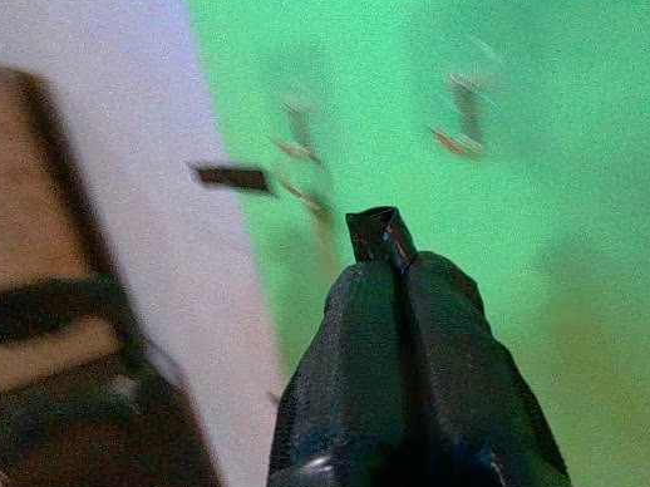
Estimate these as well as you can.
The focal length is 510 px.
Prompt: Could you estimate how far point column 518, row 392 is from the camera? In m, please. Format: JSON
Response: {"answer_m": 0.064}

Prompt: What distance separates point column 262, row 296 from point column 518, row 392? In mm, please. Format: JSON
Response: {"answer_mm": 277}

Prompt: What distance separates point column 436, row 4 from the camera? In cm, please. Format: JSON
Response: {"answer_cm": 14.4}

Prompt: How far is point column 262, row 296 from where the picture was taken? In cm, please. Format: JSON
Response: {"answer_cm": 33.4}

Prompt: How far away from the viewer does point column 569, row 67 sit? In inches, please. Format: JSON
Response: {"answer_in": 4.8}

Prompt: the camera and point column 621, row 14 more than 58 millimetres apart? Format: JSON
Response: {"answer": true}

